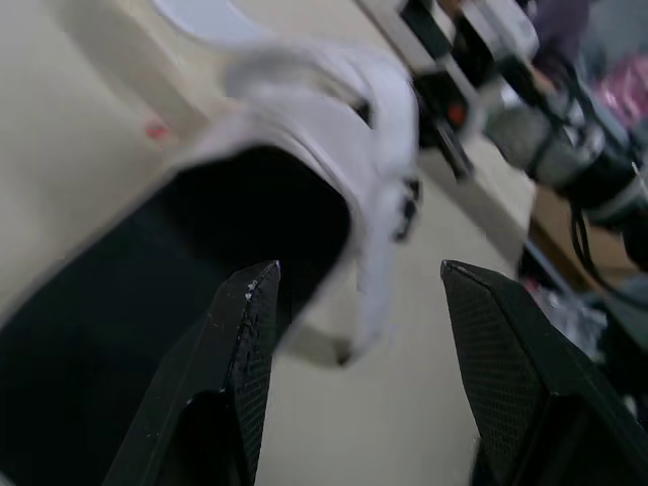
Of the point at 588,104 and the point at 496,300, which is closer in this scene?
the point at 496,300

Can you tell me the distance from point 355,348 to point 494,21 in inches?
8.16

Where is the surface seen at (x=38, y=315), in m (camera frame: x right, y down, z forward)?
(-0.097, 0.024, 0.133)

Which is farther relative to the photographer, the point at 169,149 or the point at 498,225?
the point at 498,225

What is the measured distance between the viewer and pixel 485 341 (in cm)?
7.8

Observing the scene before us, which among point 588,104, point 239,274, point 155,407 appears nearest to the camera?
point 155,407

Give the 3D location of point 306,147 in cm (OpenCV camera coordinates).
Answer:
(-0.7, -3.7, 15.4)

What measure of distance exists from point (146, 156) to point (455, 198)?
0.26m

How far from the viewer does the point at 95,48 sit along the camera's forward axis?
23.4 centimetres

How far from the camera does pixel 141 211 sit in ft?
0.54

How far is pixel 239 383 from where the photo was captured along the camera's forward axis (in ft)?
0.21

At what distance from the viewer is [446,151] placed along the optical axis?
27.0cm

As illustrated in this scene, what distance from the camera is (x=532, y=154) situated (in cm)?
32.8

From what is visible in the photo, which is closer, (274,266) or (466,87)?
(274,266)

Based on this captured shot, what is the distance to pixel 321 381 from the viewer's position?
0.658 ft

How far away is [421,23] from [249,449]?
20.02 inches

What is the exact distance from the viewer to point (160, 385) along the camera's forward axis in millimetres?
60

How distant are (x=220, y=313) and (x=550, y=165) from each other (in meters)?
0.34

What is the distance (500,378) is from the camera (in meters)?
0.07

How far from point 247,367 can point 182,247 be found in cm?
10.8

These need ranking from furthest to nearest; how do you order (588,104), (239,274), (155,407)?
(588,104), (239,274), (155,407)

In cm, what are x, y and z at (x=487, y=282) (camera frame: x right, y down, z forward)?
(3.3, 0.8, 8.0)
